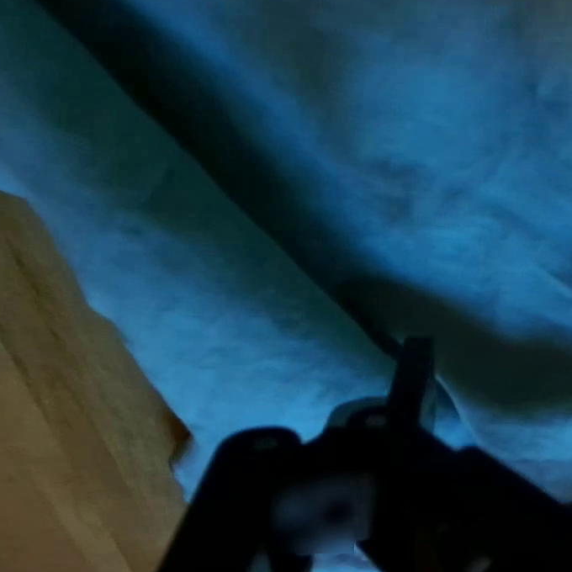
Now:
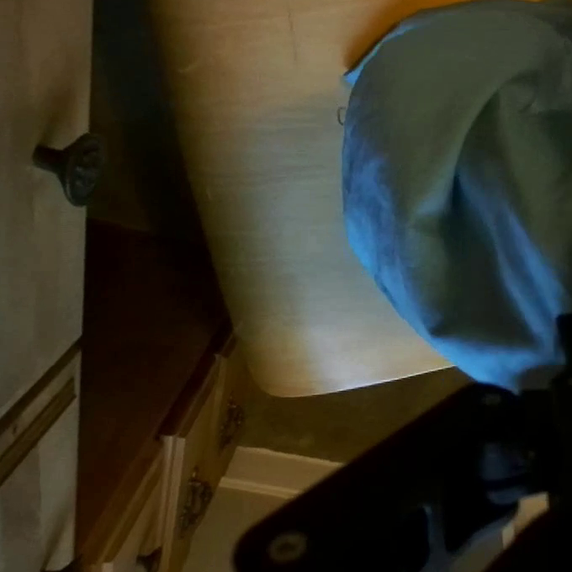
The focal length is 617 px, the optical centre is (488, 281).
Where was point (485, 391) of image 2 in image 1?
on the gripper
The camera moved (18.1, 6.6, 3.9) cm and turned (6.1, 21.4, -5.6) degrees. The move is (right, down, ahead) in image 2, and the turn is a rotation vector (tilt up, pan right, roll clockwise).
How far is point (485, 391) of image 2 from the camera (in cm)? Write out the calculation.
Same point in image 1: it moves with the camera, so can't triangulate
Estimated depth ≈ 12.1 cm
